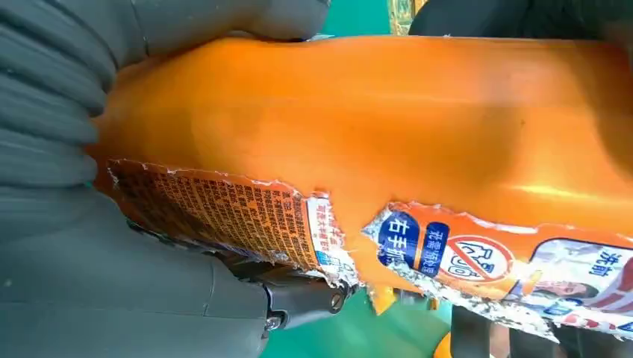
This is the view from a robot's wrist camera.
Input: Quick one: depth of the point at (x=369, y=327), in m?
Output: 0.446 m or so.
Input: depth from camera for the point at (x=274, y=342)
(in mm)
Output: 352 mm from the camera.
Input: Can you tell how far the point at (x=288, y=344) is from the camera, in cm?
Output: Close to 36.6 cm.
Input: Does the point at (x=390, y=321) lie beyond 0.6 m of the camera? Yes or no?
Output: no
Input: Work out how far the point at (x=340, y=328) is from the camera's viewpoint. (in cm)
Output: Close to 40.8 cm.
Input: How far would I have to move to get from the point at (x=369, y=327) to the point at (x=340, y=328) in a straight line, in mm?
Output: Looks like 60 mm.
